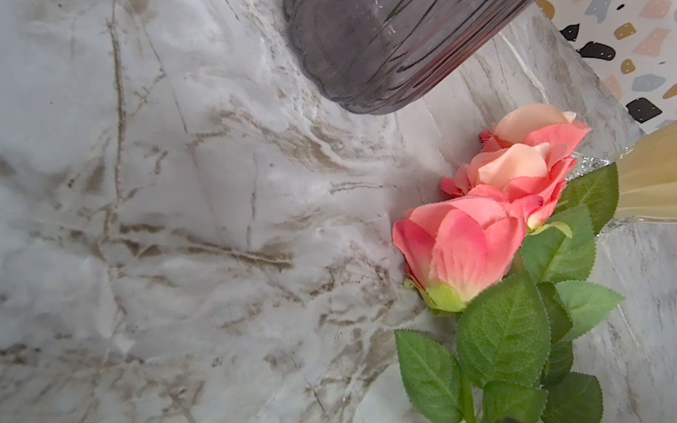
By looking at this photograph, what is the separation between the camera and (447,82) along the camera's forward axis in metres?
0.315

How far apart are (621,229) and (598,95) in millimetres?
168

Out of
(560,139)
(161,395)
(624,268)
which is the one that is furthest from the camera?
(624,268)

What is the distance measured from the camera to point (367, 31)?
0.194 m

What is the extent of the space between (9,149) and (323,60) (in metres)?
0.146

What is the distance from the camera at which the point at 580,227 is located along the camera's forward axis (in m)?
0.265

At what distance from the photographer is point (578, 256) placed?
0.267 m

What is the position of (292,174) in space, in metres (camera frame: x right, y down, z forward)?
(-0.025, -0.017, 0.201)

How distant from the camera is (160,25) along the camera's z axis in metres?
0.171

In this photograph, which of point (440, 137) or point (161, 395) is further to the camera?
point (440, 137)

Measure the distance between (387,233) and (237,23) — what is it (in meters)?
0.135

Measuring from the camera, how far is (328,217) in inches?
8.26

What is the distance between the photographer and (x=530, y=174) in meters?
0.255

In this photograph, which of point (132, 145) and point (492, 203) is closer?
point (132, 145)

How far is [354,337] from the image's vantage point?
8.03 inches

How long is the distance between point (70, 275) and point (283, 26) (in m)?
0.160

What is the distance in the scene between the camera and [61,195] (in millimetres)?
132

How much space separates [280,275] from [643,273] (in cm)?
48.5

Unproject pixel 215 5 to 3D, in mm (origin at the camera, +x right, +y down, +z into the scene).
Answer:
(-62, -96, 193)

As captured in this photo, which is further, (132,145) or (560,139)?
(560,139)

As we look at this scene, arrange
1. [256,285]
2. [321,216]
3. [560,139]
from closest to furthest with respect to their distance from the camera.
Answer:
1. [256,285]
2. [321,216]
3. [560,139]

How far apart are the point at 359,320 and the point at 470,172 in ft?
0.409

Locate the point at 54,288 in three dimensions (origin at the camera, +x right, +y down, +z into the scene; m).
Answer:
(-0.097, 0.025, 0.125)
